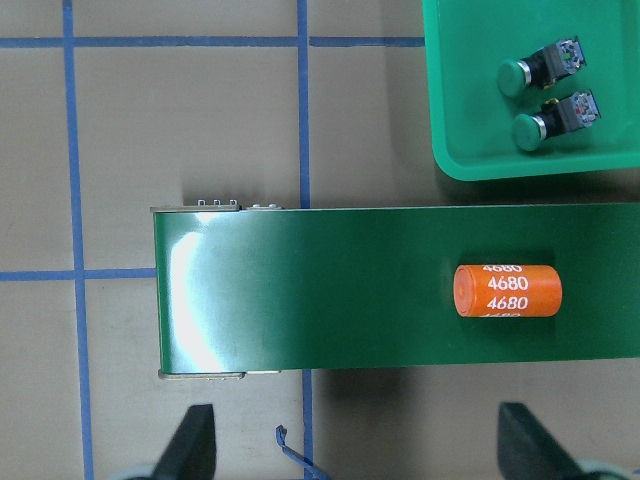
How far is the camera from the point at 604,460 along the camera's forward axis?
20.70 inches

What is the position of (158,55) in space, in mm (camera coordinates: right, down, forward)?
(-171, -190, 478)

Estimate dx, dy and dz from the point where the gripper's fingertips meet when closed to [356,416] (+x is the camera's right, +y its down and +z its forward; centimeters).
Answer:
(2.4, 13.7, 35.0)

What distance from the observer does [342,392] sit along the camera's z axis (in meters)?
0.508

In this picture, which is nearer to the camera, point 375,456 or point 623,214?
point 623,214

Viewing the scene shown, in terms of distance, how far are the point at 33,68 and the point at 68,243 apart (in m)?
0.183

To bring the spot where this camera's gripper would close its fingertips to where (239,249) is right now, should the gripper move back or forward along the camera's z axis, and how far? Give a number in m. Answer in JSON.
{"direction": "forward", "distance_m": 0.259}

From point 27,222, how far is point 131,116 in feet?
0.512

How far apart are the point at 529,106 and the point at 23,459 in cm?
66.7

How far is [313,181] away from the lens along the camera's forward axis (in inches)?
19.38

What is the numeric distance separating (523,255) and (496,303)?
68 millimetres

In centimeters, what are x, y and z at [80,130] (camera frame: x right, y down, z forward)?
(-25.3, -11.3, 47.9)

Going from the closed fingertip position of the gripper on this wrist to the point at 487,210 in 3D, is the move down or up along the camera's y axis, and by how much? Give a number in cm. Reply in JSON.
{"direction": "up", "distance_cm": 8.5}

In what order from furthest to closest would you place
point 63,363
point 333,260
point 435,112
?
point 63,363 → point 435,112 → point 333,260

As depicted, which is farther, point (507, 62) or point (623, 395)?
point (623, 395)

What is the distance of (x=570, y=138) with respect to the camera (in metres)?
0.498

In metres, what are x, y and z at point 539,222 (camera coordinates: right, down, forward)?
(0.201, -0.016, 0.431)

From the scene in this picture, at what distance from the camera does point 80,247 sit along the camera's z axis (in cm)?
48.7

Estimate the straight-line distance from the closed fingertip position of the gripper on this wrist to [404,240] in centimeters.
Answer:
27.8

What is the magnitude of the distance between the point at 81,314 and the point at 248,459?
240 mm

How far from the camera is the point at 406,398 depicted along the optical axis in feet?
1.679

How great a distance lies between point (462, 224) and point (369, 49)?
21.1cm

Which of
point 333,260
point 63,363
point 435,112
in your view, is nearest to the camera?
point 333,260

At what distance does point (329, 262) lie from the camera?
42.4 centimetres

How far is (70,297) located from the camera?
0.490m

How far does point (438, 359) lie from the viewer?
1.428 ft
